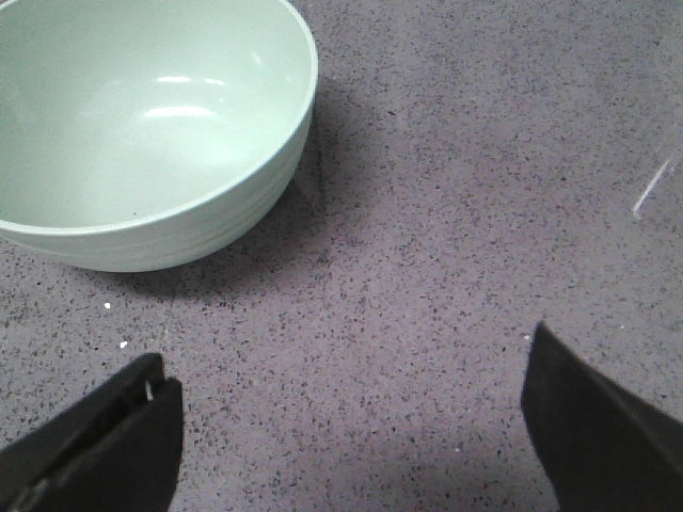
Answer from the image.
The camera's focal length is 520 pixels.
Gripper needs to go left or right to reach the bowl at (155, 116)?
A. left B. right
A. left
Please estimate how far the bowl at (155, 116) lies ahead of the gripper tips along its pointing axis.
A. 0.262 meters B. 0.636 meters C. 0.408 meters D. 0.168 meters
A. 0.262 meters
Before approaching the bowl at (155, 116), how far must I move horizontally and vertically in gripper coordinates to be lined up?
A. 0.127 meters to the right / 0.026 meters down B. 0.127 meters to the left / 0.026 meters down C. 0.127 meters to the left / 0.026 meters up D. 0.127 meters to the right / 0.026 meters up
C. 0.127 meters to the left / 0.026 meters up
